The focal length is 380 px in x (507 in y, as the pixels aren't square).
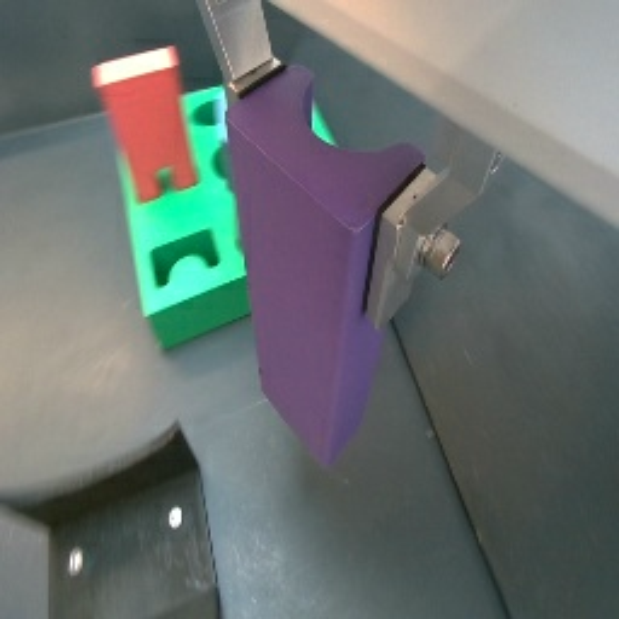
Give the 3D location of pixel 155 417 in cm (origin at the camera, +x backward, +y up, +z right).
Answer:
(-34.4, -7.4, -13.4)

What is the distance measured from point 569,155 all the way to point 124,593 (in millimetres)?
332

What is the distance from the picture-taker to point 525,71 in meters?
0.06

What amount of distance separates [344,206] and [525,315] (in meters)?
0.25

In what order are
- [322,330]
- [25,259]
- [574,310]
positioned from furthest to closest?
[25,259] → [574,310] → [322,330]

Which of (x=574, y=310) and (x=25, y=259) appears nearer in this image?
(x=574, y=310)

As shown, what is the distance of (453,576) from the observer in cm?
29.5

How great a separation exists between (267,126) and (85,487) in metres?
0.25

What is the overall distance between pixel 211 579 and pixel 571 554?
257 mm

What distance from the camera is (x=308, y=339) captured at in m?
0.16

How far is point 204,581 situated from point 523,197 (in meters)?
0.34

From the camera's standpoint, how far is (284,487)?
1.054 feet

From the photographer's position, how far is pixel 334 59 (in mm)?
501

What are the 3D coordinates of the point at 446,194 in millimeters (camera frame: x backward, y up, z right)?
(-101, 23, 39)

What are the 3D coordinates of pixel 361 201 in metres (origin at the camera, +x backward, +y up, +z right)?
(-0.109, 0.023, 0.017)

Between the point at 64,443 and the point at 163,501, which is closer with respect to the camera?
the point at 163,501

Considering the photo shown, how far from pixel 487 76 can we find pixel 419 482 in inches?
11.98

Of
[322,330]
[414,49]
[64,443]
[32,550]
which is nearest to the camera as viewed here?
[414,49]

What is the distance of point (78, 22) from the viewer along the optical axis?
1.549 feet

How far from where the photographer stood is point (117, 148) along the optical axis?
0.50 metres

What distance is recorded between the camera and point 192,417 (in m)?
0.34

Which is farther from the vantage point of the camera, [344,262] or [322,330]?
[322,330]

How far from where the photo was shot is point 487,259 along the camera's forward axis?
0.33m
